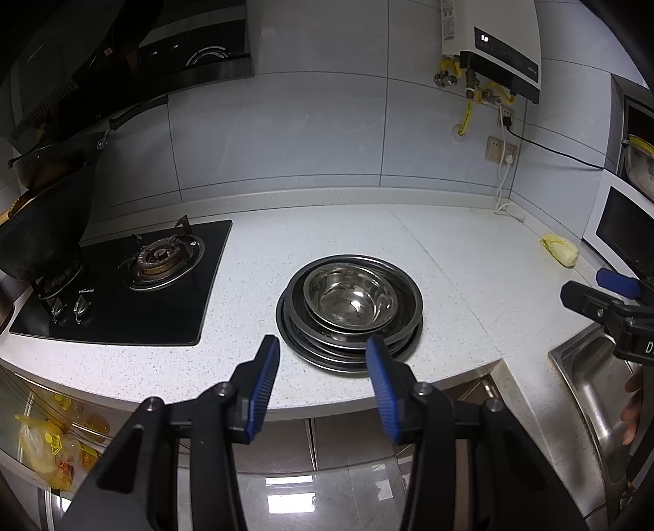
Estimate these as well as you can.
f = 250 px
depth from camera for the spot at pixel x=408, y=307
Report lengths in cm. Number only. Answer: 30.9
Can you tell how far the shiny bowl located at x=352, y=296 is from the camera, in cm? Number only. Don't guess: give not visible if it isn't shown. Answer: 36.6
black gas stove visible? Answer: yes
